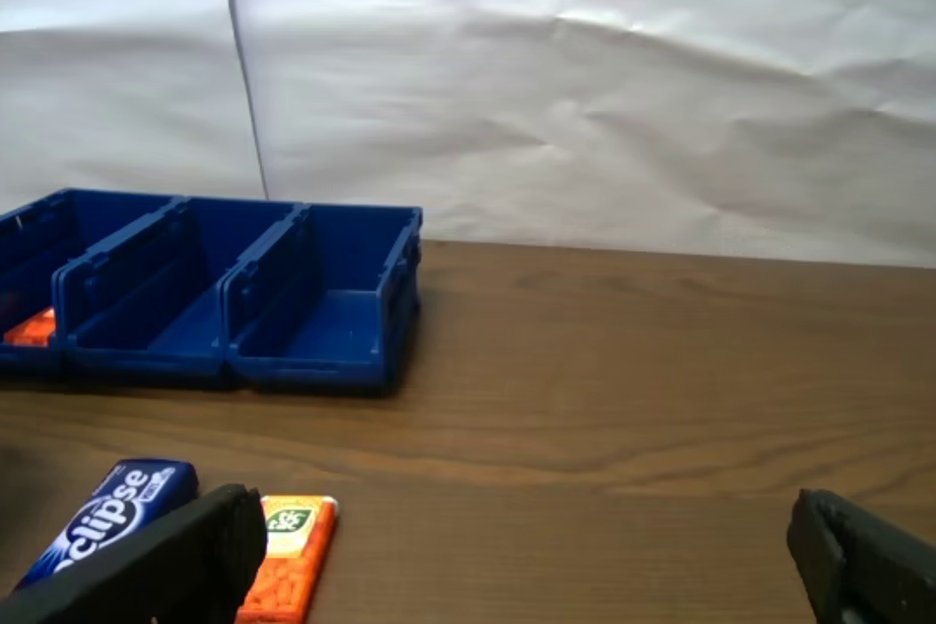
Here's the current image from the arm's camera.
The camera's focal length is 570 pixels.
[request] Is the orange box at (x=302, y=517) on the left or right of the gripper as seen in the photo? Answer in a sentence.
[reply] Relative to the end effector, the orange box at (x=302, y=517) falls on the left.
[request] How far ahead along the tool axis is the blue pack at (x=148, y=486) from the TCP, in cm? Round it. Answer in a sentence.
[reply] Moving straight along its axis, the tool tip reaches the level of the blue pack at (x=148, y=486) after 12 cm.
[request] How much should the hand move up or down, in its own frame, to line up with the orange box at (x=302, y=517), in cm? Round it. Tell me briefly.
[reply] Go 14 cm down.
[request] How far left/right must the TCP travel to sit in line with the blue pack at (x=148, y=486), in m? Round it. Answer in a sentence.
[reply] In the left-right direction, the blue pack at (x=148, y=486) is displaced from the claw by 0.19 m left.
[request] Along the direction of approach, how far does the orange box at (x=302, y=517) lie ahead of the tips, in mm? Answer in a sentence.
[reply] Depth-wise, along the approach, the orange box at (x=302, y=517) lies in front of the fingers by 118 mm.
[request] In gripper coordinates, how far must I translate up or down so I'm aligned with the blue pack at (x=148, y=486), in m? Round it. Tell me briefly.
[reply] Move 0.13 m down.
